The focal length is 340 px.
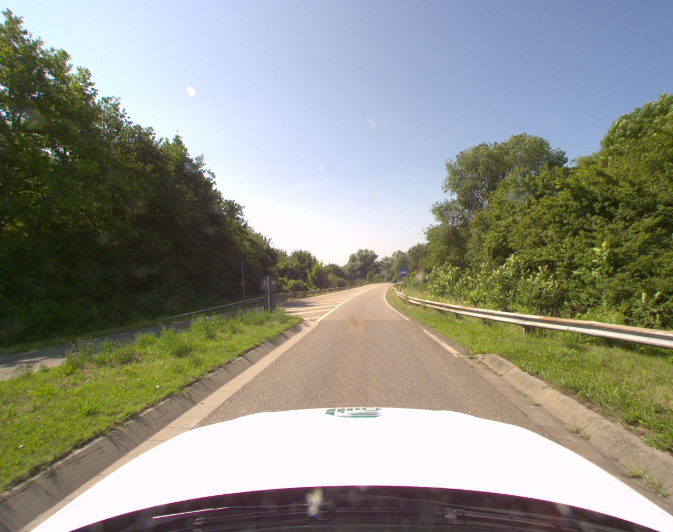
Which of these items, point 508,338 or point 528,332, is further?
point 528,332

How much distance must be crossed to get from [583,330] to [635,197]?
787 cm

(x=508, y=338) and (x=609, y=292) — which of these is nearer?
(x=508, y=338)

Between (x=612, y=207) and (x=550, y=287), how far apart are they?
12.3 feet

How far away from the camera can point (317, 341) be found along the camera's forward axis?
28.8ft

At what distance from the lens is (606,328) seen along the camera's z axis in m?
7.20

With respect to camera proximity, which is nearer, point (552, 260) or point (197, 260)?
point (552, 260)

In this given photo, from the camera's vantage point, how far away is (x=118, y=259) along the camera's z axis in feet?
68.4

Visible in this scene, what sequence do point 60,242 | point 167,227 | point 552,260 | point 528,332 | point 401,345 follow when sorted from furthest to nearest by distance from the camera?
point 167,227 → point 60,242 → point 552,260 → point 528,332 → point 401,345

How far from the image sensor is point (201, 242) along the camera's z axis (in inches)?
1072

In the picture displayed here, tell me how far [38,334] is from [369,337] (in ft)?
46.1

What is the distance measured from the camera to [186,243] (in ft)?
82.9

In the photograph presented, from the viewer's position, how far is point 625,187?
42.2 ft

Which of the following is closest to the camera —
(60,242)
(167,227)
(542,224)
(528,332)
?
(528,332)

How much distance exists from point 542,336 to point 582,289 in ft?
16.5

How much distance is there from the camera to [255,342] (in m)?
7.45

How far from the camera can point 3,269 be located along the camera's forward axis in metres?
14.9

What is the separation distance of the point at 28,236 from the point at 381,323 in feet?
62.3

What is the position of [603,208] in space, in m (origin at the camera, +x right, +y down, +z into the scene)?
(11.31, -2.36, 14.14)

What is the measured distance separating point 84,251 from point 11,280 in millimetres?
4097

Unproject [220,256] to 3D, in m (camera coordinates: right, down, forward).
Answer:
(-9.29, -0.68, 27.97)

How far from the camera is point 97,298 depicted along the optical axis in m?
19.8

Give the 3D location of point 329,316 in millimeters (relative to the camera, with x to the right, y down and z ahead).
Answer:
(-288, 2202, 14982)
